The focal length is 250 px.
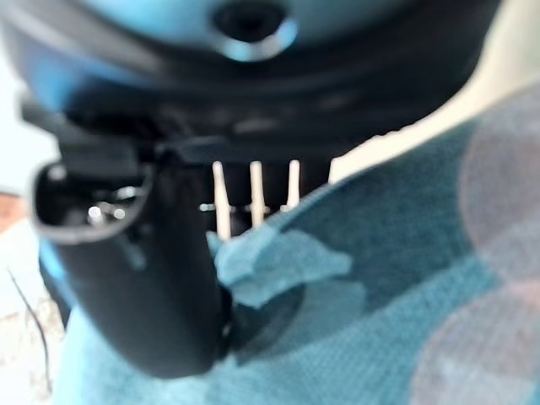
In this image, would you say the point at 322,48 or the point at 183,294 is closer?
the point at 322,48

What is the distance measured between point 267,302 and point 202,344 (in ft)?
0.08

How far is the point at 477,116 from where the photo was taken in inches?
3.45

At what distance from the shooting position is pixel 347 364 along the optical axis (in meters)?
0.08

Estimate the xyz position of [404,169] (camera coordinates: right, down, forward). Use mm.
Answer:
(48, -15, 91)

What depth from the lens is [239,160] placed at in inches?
2.87

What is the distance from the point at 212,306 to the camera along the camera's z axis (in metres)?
0.07

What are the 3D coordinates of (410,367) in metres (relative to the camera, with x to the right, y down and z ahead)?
(0.041, 0.046, 0.074)

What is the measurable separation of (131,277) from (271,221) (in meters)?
0.05

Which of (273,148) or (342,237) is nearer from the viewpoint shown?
(273,148)

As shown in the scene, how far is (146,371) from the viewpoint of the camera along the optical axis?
7.5 cm

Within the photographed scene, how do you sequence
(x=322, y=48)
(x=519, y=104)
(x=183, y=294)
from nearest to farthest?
(x=322, y=48) → (x=183, y=294) → (x=519, y=104)

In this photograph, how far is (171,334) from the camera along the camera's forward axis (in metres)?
0.07

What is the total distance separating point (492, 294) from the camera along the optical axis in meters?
0.08

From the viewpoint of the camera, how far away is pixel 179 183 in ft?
0.20

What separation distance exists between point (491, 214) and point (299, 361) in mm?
78

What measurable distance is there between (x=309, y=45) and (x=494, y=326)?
82 mm

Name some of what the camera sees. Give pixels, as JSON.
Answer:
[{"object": "teal woven cushion", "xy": [397, 278]}]
